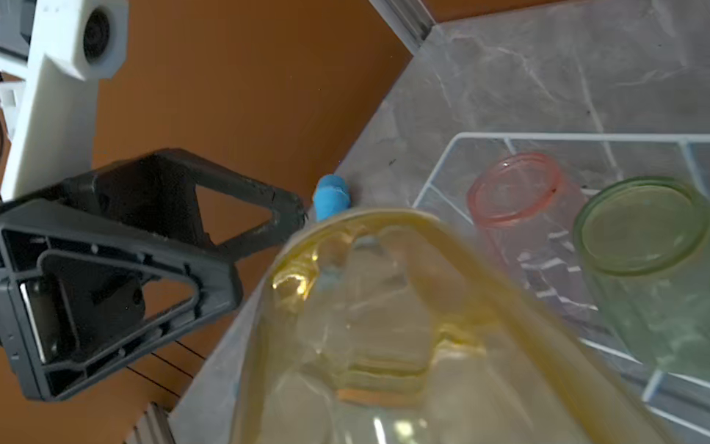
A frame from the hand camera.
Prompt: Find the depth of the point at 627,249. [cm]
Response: Roughly 30.1 centimetres

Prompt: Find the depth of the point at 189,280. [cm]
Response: Roughly 15.1 centimetres

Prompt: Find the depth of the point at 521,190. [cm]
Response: Roughly 38.8 centimetres

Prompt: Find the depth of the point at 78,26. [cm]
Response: Roughly 15.9 centimetres

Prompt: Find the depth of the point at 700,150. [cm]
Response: Roughly 43.8 centimetres

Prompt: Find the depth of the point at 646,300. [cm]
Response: Roughly 31.7 centimetres

